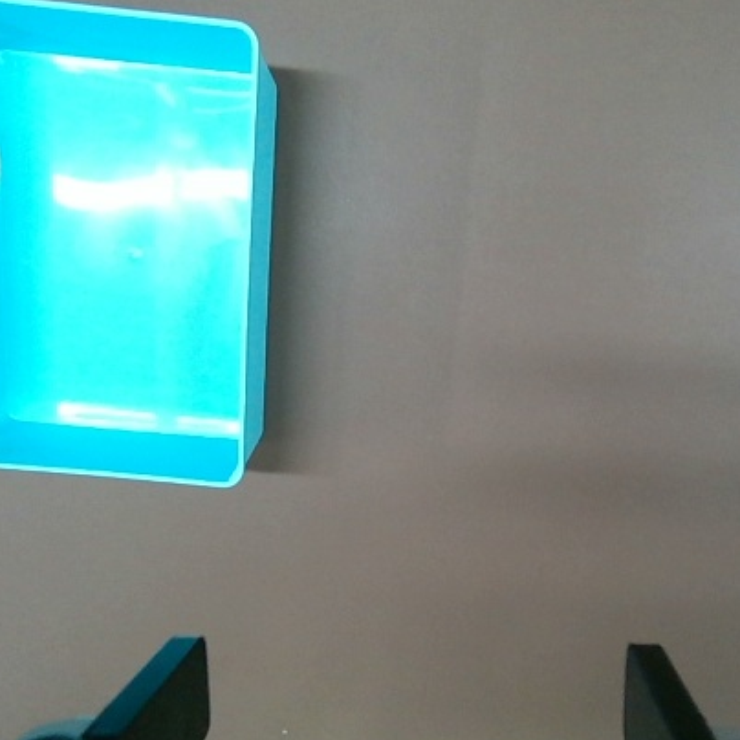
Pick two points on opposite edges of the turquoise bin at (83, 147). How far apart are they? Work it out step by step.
Physical size ~ 32.5 cm
Edge pixels: (61, 472), (80, 5)
Size in pixels = sqrt((80 - 61)**2 + (472 - 5)**2) = 467 px
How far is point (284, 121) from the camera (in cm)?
57.0
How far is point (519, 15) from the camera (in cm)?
55.8
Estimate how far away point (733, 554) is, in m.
0.662
